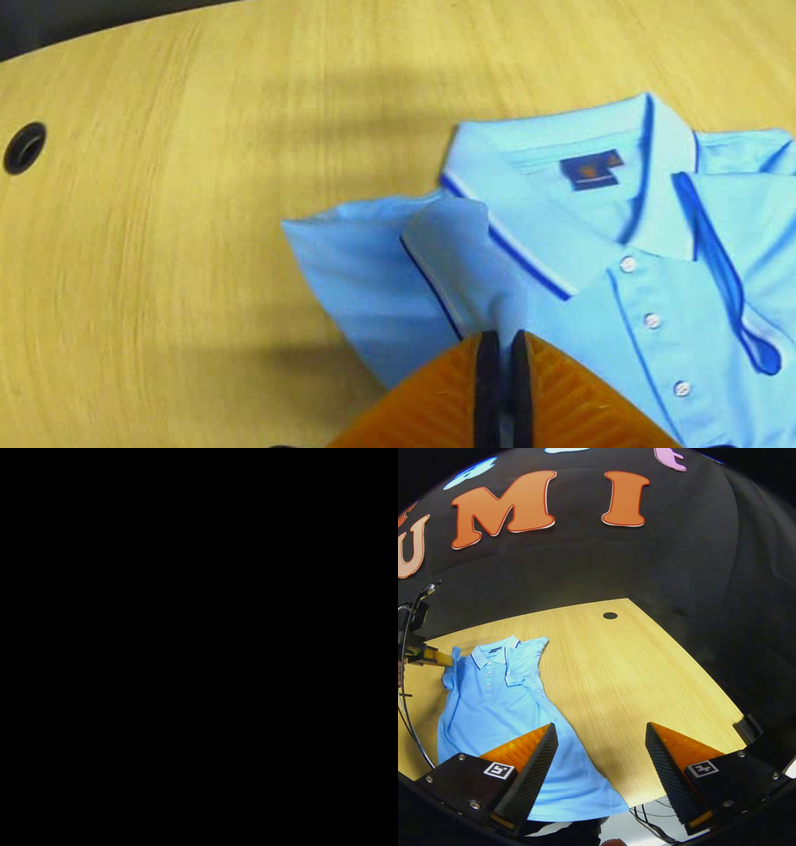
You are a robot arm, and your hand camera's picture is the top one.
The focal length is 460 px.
how far between the light blue polo shirt at (698, 338) and the wooden table at (168, 226)
(in centimeters) 31.3 cm
The light blue polo shirt at (698, 338) vs the wooden table at (168, 226): is the first one nearer the camera? Yes or no? yes
Could you check which is nearer to the camera, the spot at (310, 428) or the spot at (670, 106)? the spot at (310, 428)
What is the distance between the camera and the spot at (472, 429) (centimeters)? 9.3 cm
How far does the camera sit from the spot at (393, 168) (centimeters)? 26.2 cm
In terms of distance to the camera, which is greater: the spot at (298, 374) or the spot at (472, 32)? the spot at (472, 32)
